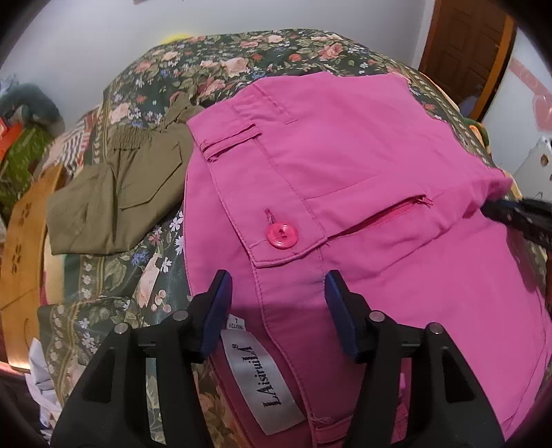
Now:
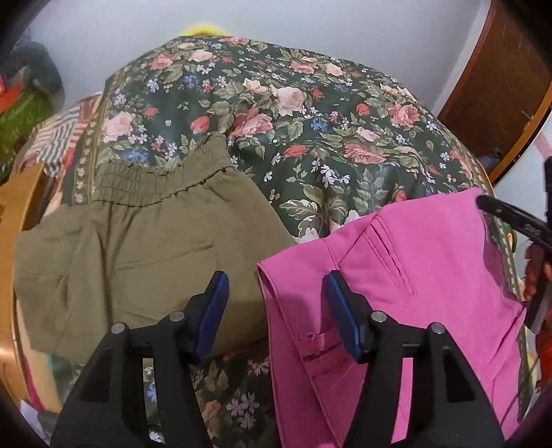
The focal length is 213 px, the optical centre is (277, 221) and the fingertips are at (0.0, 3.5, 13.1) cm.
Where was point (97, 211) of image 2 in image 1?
[111, 156]
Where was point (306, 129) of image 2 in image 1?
[248, 80]
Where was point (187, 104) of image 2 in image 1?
[165, 87]
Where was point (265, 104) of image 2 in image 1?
[217, 73]
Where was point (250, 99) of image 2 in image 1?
[206, 72]
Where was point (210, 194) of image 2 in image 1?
[180, 125]
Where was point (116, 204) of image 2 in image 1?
[123, 150]
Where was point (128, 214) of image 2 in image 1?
[131, 154]
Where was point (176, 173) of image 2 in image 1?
[160, 124]
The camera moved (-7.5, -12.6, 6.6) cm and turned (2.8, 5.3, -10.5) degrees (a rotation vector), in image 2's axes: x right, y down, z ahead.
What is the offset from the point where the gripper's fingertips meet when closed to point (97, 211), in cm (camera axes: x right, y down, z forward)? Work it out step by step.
In image 1: (111, 156)
Lens distortion: too large to triangulate
Depth by eye ≈ 16.3 cm
Right of the camera ≈ -18.8 cm
Down from the camera ≈ -1.1 cm
From the fingertips = (right, down, depth) − fingertips = (-18.8, -1.1, 16.3) − (0.0, 3.5, 13.1) = (-18.8, -4.6, 3.2) cm
Would closing now pinch that exact spot? no
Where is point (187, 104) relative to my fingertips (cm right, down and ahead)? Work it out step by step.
In image 1: (165, 87)
Lens distortion: too large to triangulate
Depth by eye ≈ 24.3 cm
Right of the camera ≈ -12.5 cm
Down from the camera ≈ -16.3 cm
From the fingertips = (right, down, depth) − fingertips = (-12.5, -16.3, 24.3) − (0.0, 3.5, 13.1) = (-12.5, -19.8, 11.2) cm
Would closing now pinch that exact spot? no
